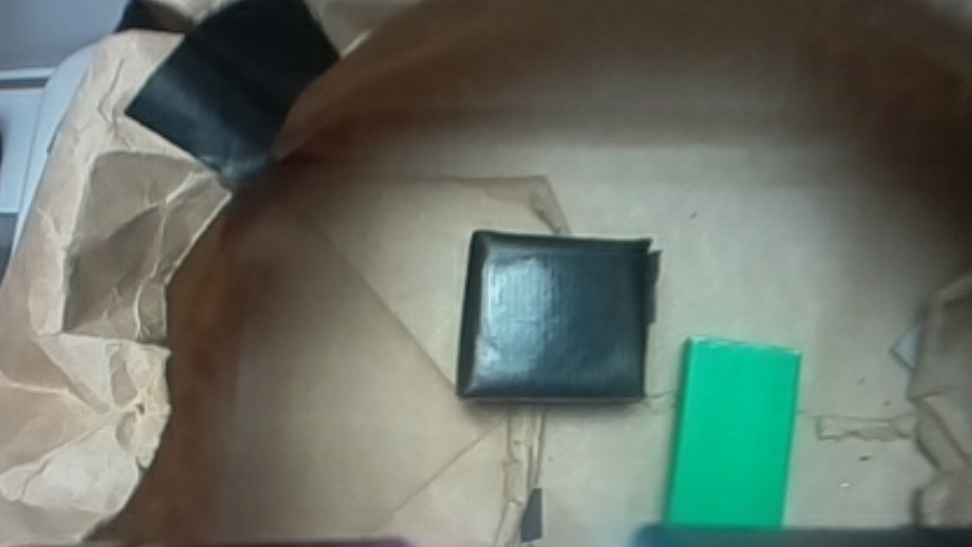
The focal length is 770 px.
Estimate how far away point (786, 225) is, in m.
0.210
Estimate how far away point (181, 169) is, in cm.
13.6
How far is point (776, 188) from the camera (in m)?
0.212
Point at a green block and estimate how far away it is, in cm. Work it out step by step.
Position in the image: (739, 400)
Endpoints: (675, 429), (791, 443)
Span in pixels = √((791 − 675)² + (443 − 429)²) = 117 px
Actual span ≈ 2.9 cm
Depth = focal length × actual span ÷ span in pixels = 770 × 2.9 ÷ 117 = 19.1 cm
